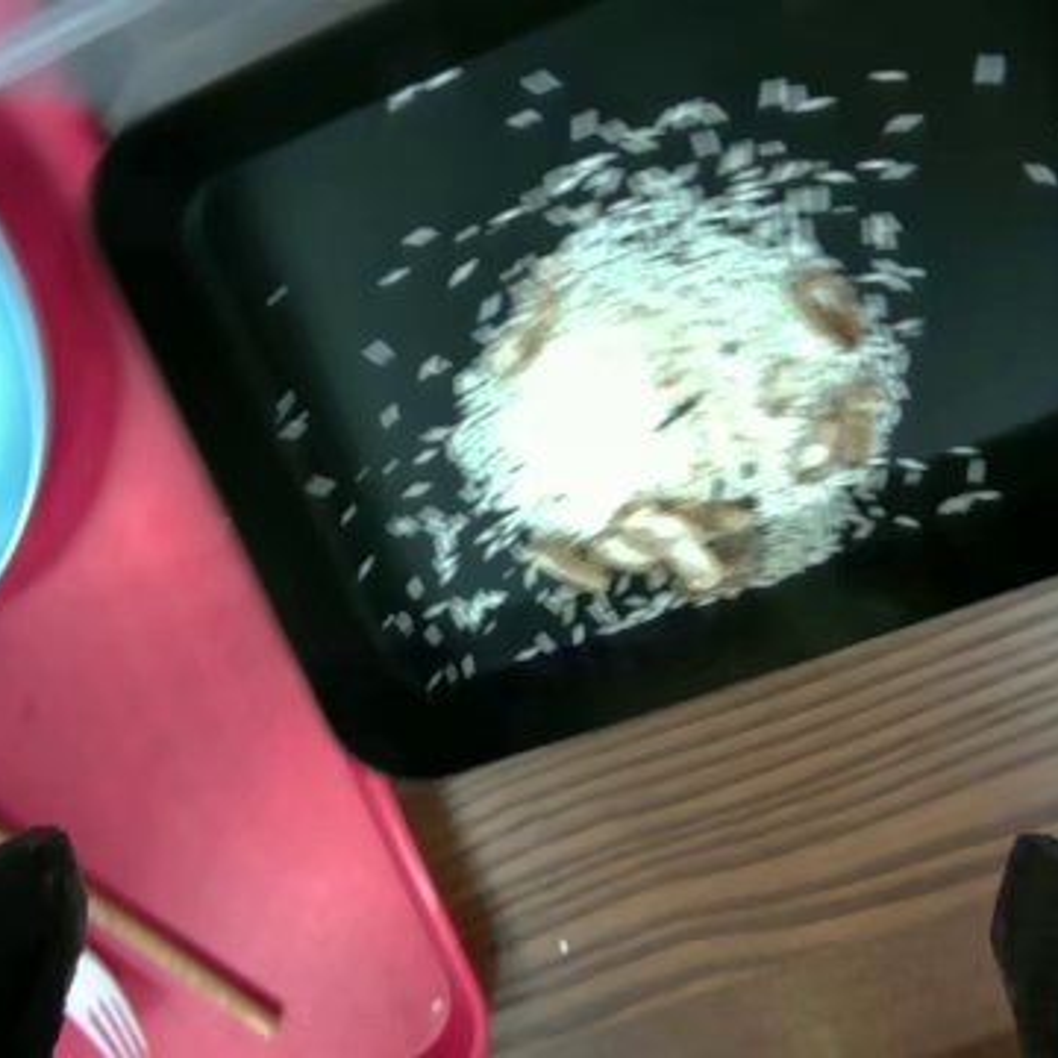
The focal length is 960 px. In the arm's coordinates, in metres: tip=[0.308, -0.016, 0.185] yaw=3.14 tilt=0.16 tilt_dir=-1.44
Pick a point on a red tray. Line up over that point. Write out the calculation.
Red tray: at (113, 709)
Where the gripper would land: (555, 472)
Offset right in the picture ~ -0.144 m
Offset up in the picture ~ -0.082 m
Picture right, in the arm's axes = (cos(yaw), sin(yaw)) = (cos(3.14), sin(3.14)) = (-1.000, 0.002)
Picture up, in the arm's axes = (-sin(yaw), cos(yaw)) = (-0.002, -1.000)
Move = offset right * picture right + offset up * picture up = -0.144 * (-1.000, 0.002) + (-0.082) * (-0.002, -1.000) = (0.144, 0.082) m
Goal = tip + move = (0.308, -0.016) + (0.144, 0.082) = (0.452, 0.066) m
Distance to move = sqrt(0.144**2 + 0.082**2) = 0.166 m
Lined up before the move (within 0.02 m)? 0.166 >= 0.02, so no
